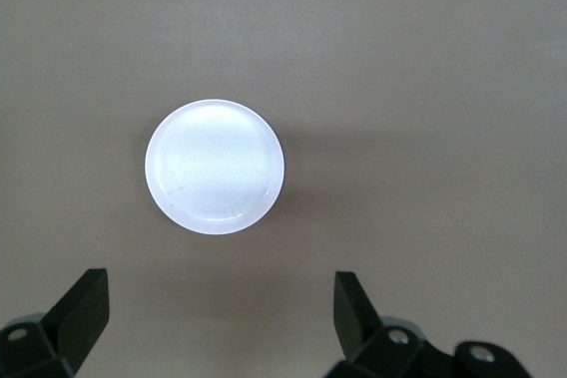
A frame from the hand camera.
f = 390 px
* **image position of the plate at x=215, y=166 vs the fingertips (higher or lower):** higher
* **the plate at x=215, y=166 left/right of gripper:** left
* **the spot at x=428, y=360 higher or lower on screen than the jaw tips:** lower
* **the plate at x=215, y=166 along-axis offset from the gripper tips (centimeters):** 36.7
